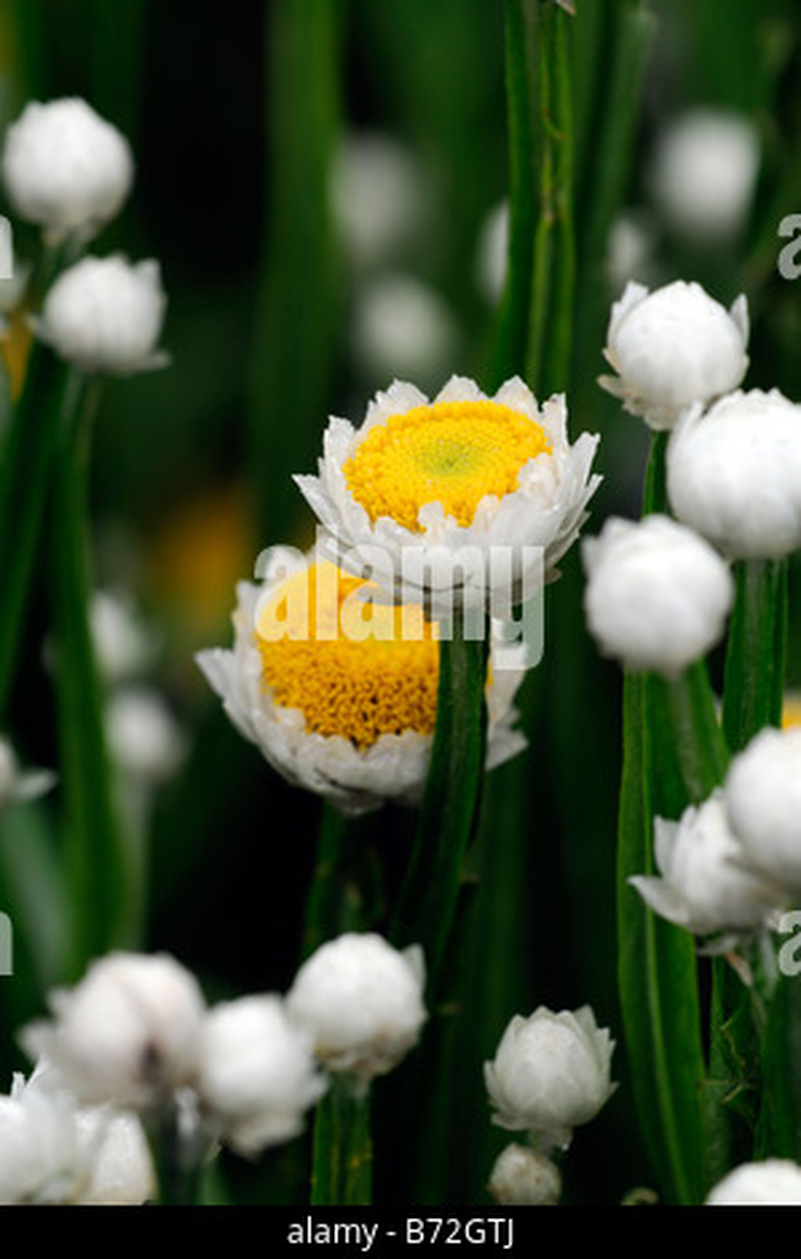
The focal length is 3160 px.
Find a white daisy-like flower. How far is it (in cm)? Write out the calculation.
Pixel: (341, 684)
Opposite edges: (234, 617), (491, 767)
Size in the image = √((491 − 234)² + (767 − 617)²) = 298 px
True size ≈ 1.8 cm
Depth = focal length × true size / size in the image = 3160 × 1.8 / 298 = 19.1 cm
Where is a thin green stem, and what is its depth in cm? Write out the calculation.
Pixel: (446, 802)
Opposite edges: (429, 989), (464, 622)
Size in the image = √((464 − 429)² + (989 − 622)²) = 369 px
True size ≈ 2.2 cm
Depth = focal length × true size / size in the image = 3160 × 2.2 / 369 = 18.8 cm
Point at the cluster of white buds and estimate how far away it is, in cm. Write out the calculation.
Pixel: (221, 1043)
Opposite edges: (1, 1107), (424, 1011)
Size in the image = √((424 − 1)² + (1107 − 1011)²) = 434 px
True size ≈ 2.1 cm
Depth = focal length × true size / size in the image = 3160 × 2.1 / 434 = 15.3 cm
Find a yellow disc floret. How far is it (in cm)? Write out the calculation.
Pixel: (443, 459)
Opposite edges: (349, 486), (545, 435)
Size in the image = √((545 − 349)² + (486 − 435)²) = 203 px
True size ≈ 1.1 cm
Depth = focal length × true size / size in the image = 3160 × 1.1 / 203 = 17.1 cm
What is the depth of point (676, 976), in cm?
18.4
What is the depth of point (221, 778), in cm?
26.5
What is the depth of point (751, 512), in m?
0.165
